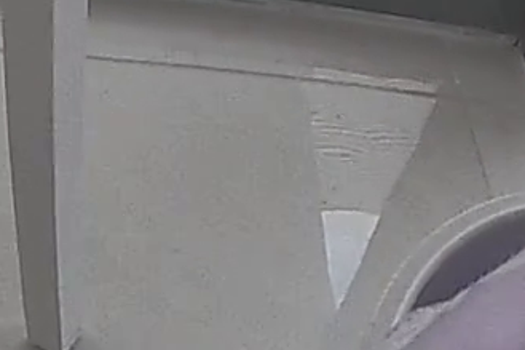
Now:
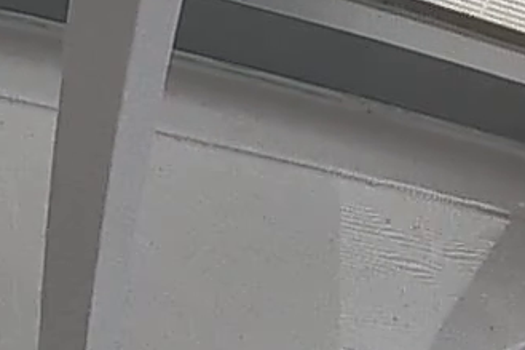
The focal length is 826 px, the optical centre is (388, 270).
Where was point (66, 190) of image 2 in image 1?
[20, 149]
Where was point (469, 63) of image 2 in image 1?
out of view
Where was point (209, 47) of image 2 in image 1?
out of view
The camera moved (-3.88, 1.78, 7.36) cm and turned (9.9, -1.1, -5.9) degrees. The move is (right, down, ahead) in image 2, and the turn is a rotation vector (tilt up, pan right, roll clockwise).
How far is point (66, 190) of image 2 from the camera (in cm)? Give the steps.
In image 1: (20, 149)
Lens distortion: too large to triangulate
Depth ≈ 26.9 cm
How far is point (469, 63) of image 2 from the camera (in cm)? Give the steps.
In image 1: out of view, so can't triangulate
Depth ≈ 67.4 cm
